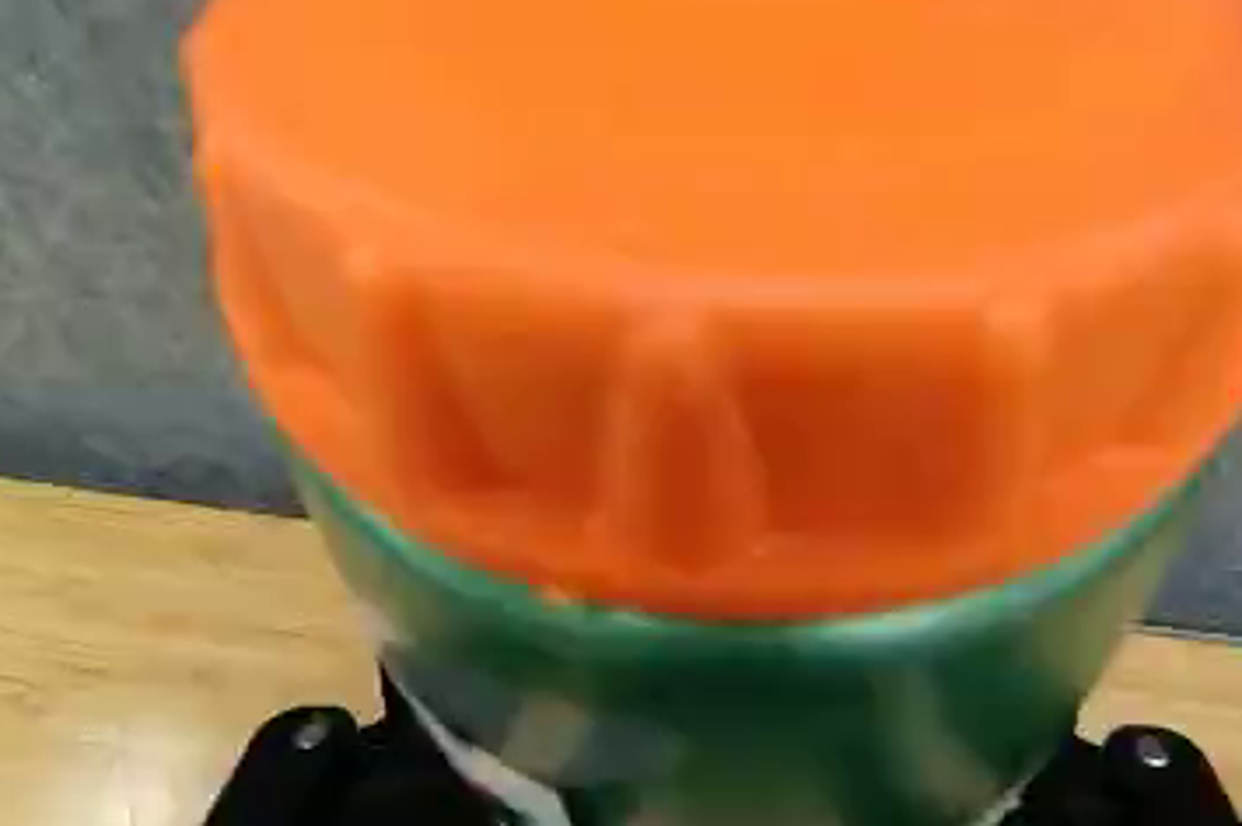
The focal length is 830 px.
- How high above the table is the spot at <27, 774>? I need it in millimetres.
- 0 millimeters.
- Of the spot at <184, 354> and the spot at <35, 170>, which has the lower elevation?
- The spot at <184, 354>.
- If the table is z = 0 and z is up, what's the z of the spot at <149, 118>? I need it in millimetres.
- 123 millimeters.
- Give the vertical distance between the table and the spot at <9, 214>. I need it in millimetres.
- 92 millimeters.
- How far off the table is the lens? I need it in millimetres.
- 220 millimeters.
